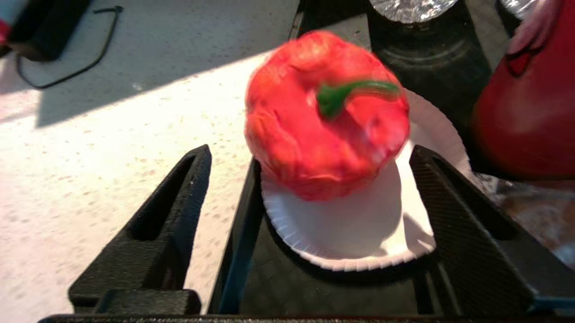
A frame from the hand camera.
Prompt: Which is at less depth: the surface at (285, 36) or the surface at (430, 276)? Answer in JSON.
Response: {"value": "surface at (430, 276)"}

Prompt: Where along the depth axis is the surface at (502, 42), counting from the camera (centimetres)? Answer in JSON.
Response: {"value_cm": 19.8}

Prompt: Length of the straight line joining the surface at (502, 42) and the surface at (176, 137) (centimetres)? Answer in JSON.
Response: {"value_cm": 24.3}

